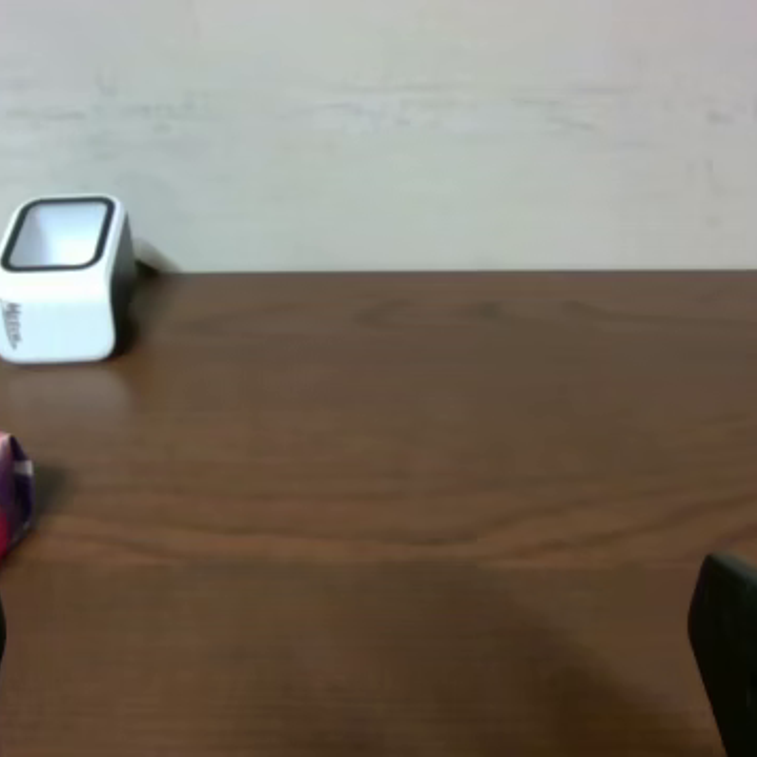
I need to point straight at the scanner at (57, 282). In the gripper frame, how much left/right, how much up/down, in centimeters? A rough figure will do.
19 centimetres left and 6 centimetres down

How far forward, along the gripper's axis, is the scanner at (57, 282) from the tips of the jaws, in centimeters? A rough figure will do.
37 centimetres

